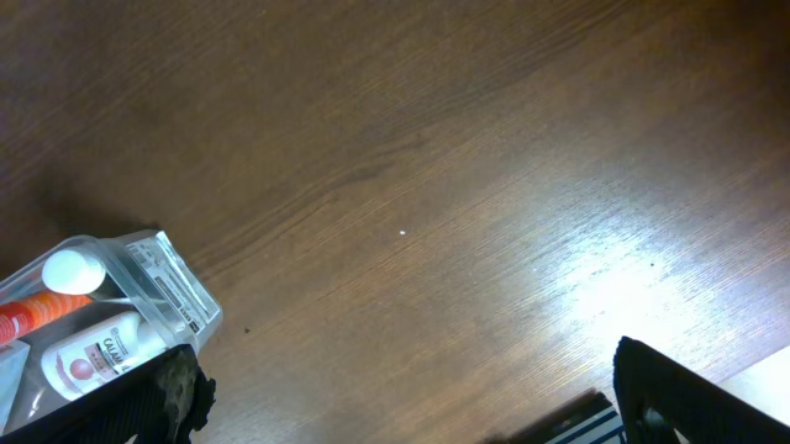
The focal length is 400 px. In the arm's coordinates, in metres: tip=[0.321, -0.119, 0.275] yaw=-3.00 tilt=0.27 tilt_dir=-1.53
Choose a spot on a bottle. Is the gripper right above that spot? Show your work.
Bottle: pixel (29, 313)
Spot straight below the gripper: (384, 209)
Offset right in the picture ≈ -0.272 m
Offset up in the picture ≈ -0.070 m
Picture right, in the arm's axes = (cos(yaw), sin(yaw)) = (cos(-3.00), sin(-3.00)) = (-0.990, -0.141)
Picture up, in the arm's axes = (-sin(yaw), cos(yaw)) = (0.141, -0.990)
Move = offset right × picture right + offset up × picture up = -0.272 × (-0.990, -0.141) + (-0.070) × (0.141, -0.990) = (0.259, 0.108) m
New position = tip + move = (0.321, -0.119) + (0.259, 0.108) = (0.580, -0.011) m
Distance to move = √(0.259² + 0.108²) = 0.281 m
Lined up (within 0.02 m)? 0.281 ≥ 0.02, so no
